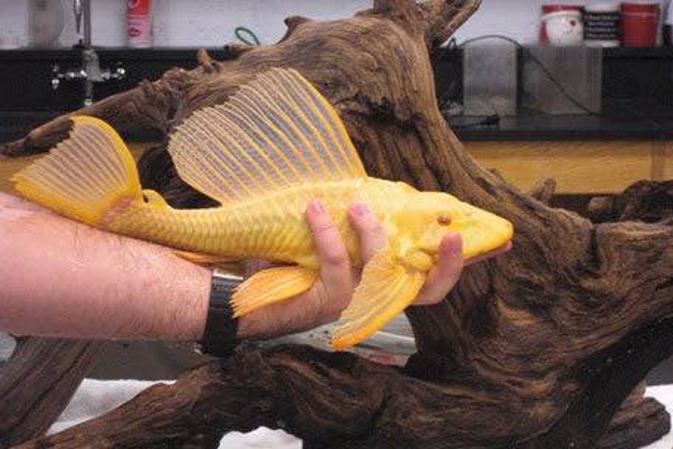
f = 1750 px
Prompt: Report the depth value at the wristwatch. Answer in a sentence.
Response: The wristwatch sits about 1.40m away.

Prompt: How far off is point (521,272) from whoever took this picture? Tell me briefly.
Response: Depth: 1.67m.

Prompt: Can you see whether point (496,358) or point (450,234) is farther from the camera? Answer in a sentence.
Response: My answer is point (496,358).

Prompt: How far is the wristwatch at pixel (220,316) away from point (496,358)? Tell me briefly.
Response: Approximately 0.36m.

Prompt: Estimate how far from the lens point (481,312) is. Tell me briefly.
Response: Around 1.67m.

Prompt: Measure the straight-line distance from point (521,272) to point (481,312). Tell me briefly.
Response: Best guess: 0.05m.

